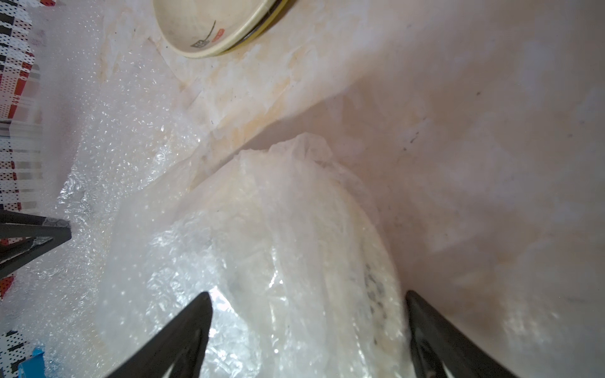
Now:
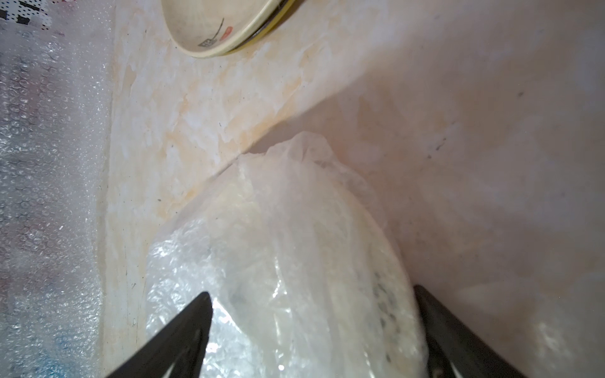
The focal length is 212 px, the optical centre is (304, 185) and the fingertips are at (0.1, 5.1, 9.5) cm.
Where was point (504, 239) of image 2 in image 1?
[468, 219]
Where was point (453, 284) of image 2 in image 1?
[427, 260]
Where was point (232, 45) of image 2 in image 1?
[224, 47]
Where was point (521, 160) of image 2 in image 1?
[480, 150]
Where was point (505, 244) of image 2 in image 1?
[469, 223]
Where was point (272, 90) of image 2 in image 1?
[262, 89]
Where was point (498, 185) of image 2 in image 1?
[462, 173]
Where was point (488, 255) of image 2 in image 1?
[455, 234]
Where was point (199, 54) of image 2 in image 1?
[191, 54]
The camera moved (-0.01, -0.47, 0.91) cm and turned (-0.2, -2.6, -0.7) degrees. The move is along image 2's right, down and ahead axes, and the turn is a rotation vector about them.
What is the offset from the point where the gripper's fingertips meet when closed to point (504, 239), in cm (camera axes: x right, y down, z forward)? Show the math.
Match in image 1: (468, 219)
Lens distortion: small
With the camera's turn undone = (468, 219) rotated by (0.2, 2.6, 0.7) degrees = (483, 222)
Disparity in x = 483 - 504 = -21 px
Pixels from centre = 483 - 304 = 179 px
Depth = (focal length * move right - pixels from centre * move ahead) / disparity = (212 * (-0.01) - 179 * 0.91) / (-21) = (-2.12 - 162.89) / (-21) = -165.01 / (-21) = 7.9 cm
Right of the camera = (x - centre x) * depth / focal length = (504 - 304) * 7.9 / 212 = 7.5 cm
Down from the camera = (y - centre y) * depth / focal length = (239 - 185) * 7.9 / 212 = 2.0 cm
Offset = (right, down, depth) - fingertips = (7.5, 2.0, 7.9) - (0.1, 5.1, 9.5) = (7.4, -3.1, -1.6) cm
Is that point where the fingertips would close? no
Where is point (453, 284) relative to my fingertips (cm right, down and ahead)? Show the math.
Match in image 1: (427, 260)
Lens distortion: small
With the camera's turn undone = (427, 260) rotated by (0.2, 2.6, 0.7) degrees = (439, 263)
Disparity in y = 263 - 284 = -21 px
Pixels from centre = 263 - 185 = 78 px
Depth = (focal length * move down - pixels from centre * move ahead) / disparity = (212 * (-0.47) - 78 * 0.91) / (-21) = (-99.64 - 70.98) / (-21) = -170.62 / (-21) = 8.1 cm
Right of the camera: about 5.8 cm
Down from the camera: about 3.5 cm
Offset = (right, down, depth) - fingertips = (5.8, 3.5, 8.1) - (0.1, 5.1, 9.5) = (5.7, -1.6, -1.4) cm
Is that point where the fingertips would close? no
